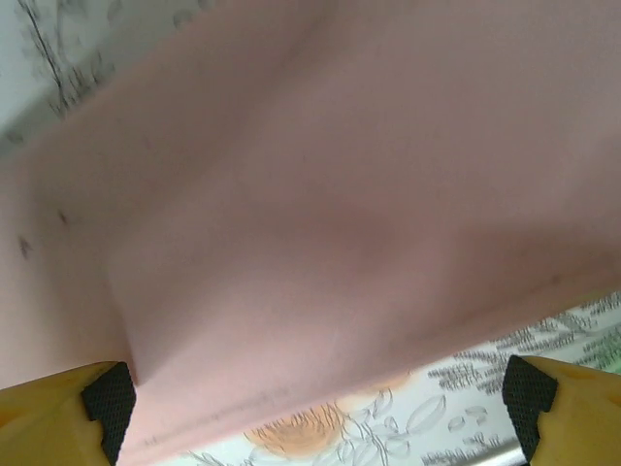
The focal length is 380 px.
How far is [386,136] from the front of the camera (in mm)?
97

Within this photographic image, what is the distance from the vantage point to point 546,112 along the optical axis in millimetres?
93

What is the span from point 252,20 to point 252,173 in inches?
1.46

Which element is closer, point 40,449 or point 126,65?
point 40,449

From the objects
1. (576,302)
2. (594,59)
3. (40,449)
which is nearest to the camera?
(40,449)

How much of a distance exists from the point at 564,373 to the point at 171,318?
95mm

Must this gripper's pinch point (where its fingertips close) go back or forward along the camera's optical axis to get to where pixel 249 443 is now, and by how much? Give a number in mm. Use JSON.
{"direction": "forward", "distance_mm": 51}

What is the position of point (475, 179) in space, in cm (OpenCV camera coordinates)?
(4.2, -1.4, 9.9)

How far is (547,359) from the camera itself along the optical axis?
86mm

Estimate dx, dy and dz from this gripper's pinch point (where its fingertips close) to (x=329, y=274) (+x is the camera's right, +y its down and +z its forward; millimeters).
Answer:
(3, -24, 13)

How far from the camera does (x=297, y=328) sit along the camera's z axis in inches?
4.14

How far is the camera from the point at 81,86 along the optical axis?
0.325 ft

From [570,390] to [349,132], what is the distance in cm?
7.4

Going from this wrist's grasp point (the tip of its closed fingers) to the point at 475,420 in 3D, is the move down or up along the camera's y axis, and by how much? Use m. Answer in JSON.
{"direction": "down", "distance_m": 0.030}

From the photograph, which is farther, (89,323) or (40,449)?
(89,323)

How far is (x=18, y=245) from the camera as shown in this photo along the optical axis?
10.6 centimetres

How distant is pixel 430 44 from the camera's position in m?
0.089

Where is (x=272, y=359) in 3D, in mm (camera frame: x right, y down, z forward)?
(-11, 35, 105)

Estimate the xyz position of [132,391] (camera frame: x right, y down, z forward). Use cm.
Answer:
(-4.5, 4.0, 9.4)

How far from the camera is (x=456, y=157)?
9.7 centimetres

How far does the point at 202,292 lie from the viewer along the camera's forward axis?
0.103 m

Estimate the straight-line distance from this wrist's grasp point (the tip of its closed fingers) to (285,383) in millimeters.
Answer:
17

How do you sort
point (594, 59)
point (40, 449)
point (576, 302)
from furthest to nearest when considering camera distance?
point (576, 302), point (594, 59), point (40, 449)

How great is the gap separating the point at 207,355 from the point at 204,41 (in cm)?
8.2

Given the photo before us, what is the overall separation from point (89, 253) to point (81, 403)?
0.043m

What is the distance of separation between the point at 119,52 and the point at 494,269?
11.4cm
